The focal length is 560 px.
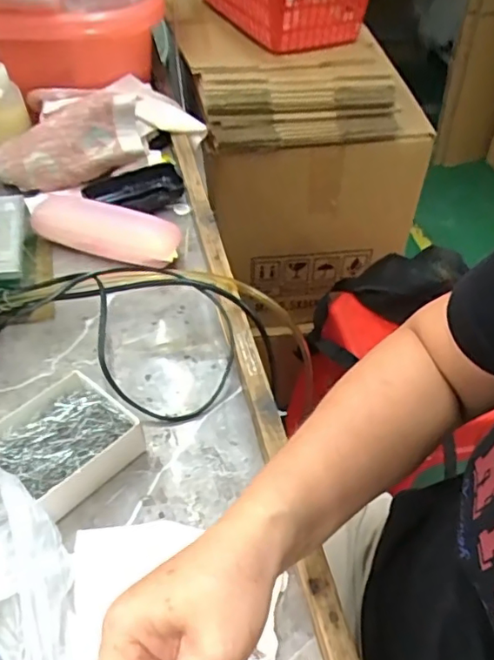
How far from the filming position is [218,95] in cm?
74.3

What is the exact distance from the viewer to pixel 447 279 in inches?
28.83

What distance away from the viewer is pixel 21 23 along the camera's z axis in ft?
2.171

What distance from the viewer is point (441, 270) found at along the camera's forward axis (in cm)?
74.1

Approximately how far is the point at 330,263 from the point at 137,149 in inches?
14.56

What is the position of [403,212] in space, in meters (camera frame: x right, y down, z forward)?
(0.238, -0.169, 0.889)

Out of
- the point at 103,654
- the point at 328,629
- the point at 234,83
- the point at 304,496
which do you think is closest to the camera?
the point at 103,654

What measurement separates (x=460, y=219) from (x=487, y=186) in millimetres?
238

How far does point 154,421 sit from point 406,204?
576 millimetres

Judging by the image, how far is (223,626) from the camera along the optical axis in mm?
217

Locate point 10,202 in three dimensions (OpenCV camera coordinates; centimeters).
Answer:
(-23.2, -11.9, 60.0)

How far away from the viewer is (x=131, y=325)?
0.558 metres

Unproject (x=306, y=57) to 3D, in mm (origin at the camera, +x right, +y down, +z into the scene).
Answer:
(78, -335, 795)

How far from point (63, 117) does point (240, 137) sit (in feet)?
0.686

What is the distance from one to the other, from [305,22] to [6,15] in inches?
13.59

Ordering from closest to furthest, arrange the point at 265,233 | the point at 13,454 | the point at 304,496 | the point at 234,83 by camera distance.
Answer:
the point at 304,496, the point at 13,454, the point at 234,83, the point at 265,233

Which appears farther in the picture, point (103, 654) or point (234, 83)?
point (234, 83)

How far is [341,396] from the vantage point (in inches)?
13.63

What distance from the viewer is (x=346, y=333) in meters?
0.812

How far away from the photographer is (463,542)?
27.6cm

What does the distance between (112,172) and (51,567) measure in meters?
0.452

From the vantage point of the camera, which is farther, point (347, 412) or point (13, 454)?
point (13, 454)

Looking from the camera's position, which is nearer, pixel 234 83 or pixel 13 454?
pixel 13 454
